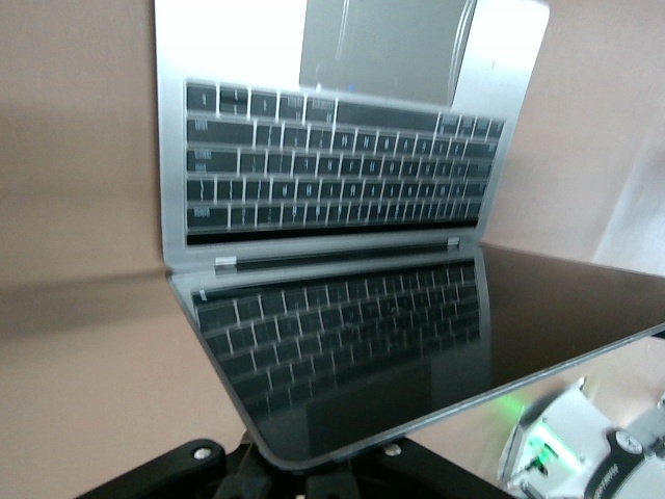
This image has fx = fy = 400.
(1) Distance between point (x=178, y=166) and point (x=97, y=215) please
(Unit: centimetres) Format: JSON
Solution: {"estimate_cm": 5.6}
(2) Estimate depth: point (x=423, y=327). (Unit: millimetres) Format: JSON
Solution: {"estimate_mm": 185}
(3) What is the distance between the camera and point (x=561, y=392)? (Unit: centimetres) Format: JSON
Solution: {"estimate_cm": 73.3}
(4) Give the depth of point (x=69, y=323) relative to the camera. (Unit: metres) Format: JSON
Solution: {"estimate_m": 0.258}
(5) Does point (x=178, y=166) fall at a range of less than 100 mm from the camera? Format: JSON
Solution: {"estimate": false}
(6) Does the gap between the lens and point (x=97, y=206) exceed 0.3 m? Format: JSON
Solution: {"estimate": false}
